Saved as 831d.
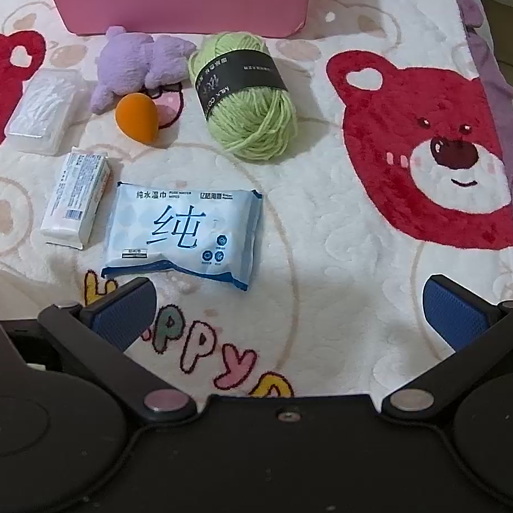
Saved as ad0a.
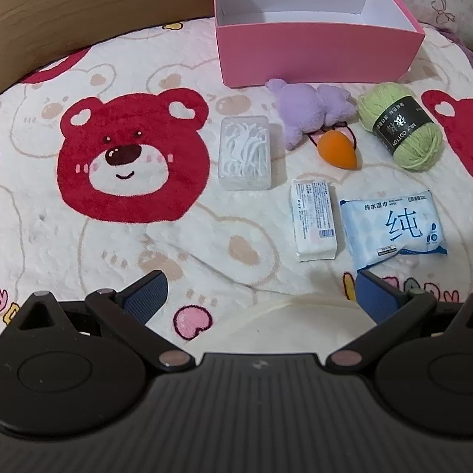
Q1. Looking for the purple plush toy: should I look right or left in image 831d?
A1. left

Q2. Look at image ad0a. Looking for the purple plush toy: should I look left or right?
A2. right

